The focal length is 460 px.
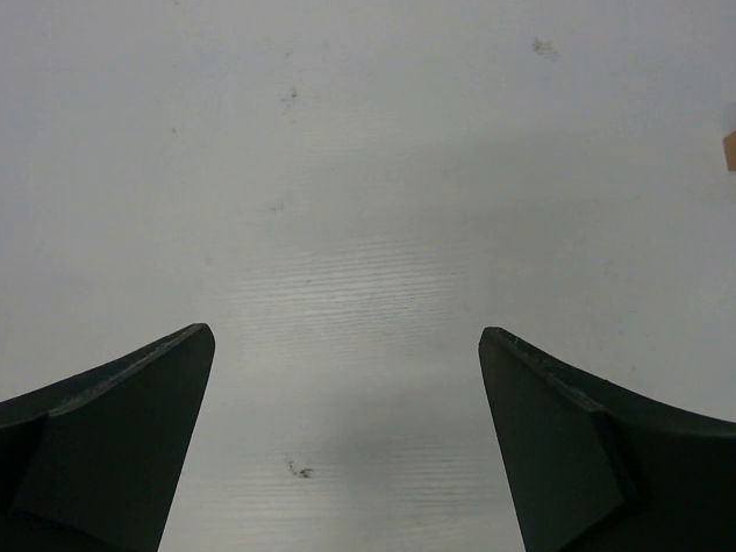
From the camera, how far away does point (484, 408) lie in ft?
1.003

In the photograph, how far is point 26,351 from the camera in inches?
12.66

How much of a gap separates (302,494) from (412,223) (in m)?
0.201

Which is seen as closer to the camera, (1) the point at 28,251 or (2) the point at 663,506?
(2) the point at 663,506

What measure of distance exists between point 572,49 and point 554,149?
3.26 inches

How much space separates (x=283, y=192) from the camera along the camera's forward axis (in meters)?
0.335

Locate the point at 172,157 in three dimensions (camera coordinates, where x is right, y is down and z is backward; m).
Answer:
(-0.148, -0.090, -0.342)

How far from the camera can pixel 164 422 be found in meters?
0.114

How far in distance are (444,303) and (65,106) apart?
13.01 inches

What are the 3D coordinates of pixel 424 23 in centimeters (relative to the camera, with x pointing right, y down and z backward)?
(4.4, -19.6, -35.4)

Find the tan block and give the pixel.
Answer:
[733,149]

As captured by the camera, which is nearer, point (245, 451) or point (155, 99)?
point (245, 451)

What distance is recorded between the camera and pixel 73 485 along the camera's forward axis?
0.257 feet

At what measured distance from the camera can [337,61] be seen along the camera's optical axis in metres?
0.351

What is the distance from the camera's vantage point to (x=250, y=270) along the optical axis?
1.070ft

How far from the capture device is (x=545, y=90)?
0.342 m

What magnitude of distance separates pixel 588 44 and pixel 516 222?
15.2 centimetres

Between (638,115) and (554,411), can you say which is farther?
(638,115)
